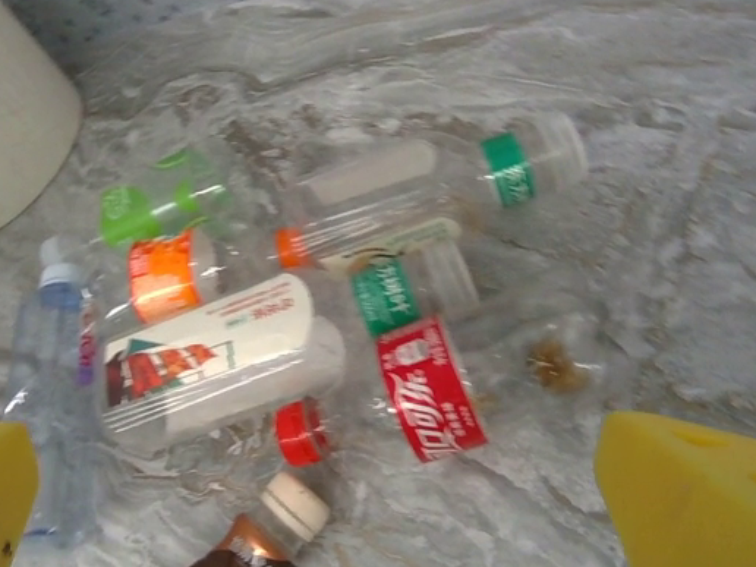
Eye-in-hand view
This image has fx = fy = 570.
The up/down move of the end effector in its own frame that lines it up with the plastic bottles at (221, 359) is 10.9 cm down.
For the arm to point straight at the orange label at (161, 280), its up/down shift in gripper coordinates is 10.5 cm down.
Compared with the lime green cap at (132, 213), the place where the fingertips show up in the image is lower.
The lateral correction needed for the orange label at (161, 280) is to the left.
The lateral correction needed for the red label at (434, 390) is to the right.
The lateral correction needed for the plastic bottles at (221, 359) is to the left.
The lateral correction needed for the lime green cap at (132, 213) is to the left.
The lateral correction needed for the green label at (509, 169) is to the right.
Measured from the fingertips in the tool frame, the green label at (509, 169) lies 10.3 cm right, 2.7 cm down and 21.1 cm forward.
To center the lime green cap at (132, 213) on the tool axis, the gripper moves 11.8 cm left and 8.2 cm down.
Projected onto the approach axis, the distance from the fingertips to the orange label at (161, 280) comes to 23.2 cm.
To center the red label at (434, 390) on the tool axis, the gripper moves 5.1 cm right and 9.1 cm down.
